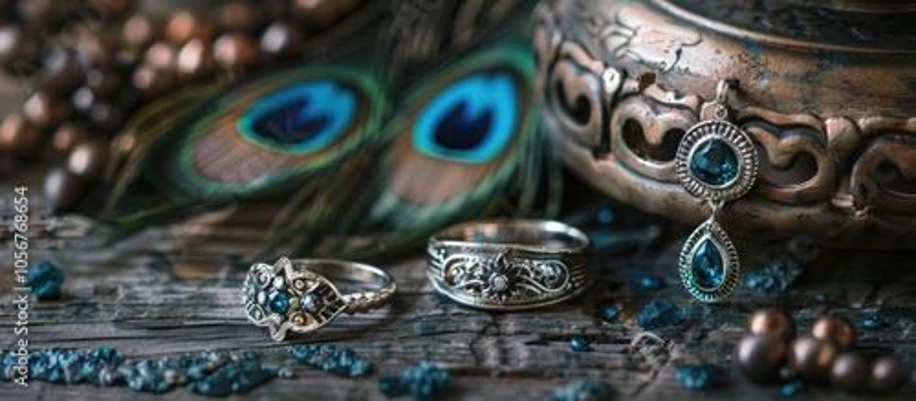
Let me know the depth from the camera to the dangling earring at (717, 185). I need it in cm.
26.7 centimetres

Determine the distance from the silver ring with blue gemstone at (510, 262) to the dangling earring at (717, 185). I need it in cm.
3.0 centimetres

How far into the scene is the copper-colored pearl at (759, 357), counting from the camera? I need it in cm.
25.4 centimetres

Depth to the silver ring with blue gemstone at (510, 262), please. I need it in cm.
27.5 centimetres

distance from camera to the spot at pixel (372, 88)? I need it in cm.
31.8 centimetres

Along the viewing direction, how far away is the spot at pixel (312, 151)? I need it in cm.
30.9 centimetres

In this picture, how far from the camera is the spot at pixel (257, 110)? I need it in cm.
31.5 centimetres

